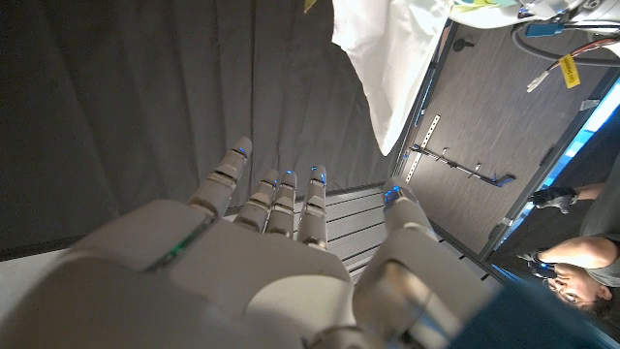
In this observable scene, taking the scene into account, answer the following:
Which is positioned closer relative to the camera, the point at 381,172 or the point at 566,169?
the point at 381,172

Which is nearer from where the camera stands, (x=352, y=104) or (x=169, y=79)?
(x=169, y=79)

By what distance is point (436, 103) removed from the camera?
7.198 feet

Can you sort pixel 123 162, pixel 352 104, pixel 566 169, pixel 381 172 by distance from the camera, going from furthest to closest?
pixel 566 169, pixel 381 172, pixel 352 104, pixel 123 162

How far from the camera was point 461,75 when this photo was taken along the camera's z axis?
1958 millimetres

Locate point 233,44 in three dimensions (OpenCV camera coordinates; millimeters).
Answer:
(-202, -324, 551)

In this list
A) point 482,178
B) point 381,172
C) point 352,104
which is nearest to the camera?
point 352,104

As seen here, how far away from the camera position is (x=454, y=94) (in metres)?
2.031

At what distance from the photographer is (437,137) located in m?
2.234

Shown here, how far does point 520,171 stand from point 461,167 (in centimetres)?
42.4

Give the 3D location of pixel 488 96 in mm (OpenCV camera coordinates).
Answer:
(1460, -661, 1808)

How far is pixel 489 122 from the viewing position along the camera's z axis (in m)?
1.828

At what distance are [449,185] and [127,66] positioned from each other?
247.8 cm

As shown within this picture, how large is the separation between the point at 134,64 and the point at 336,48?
53.7cm

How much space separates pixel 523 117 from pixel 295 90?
6.244 feet

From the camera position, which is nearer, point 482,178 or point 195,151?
point 195,151

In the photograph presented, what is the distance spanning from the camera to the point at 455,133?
2.071 metres

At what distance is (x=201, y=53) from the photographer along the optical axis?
52.8cm

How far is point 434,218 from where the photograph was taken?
236.5 centimetres

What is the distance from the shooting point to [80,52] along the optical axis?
43.1cm

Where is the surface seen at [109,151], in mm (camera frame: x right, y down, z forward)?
(-493, -68, 525)

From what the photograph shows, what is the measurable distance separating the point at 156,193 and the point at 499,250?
254.1 cm

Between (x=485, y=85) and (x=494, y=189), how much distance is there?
31.90 inches
